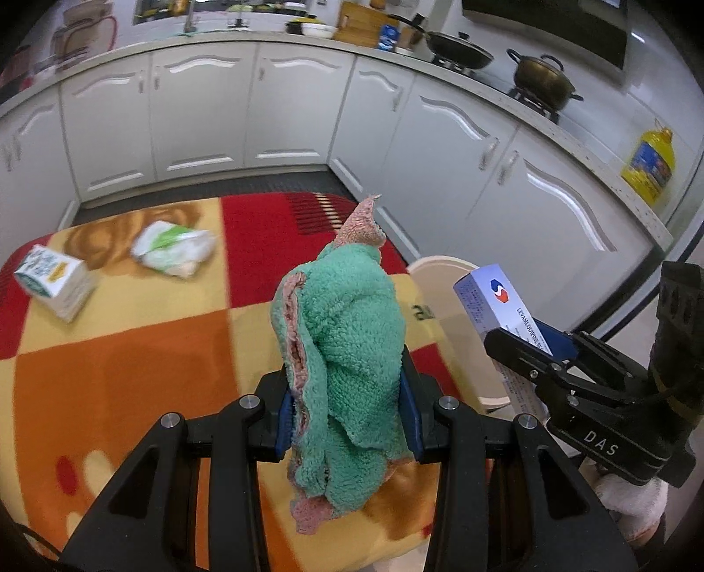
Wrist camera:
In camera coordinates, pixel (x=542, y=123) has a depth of 420 millimeters.
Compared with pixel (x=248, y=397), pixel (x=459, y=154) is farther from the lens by 618 millimeters.
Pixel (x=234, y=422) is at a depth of 67 millimeters.
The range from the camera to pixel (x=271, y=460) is 64 millimeters.
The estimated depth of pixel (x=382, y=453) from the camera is 90 millimeters.
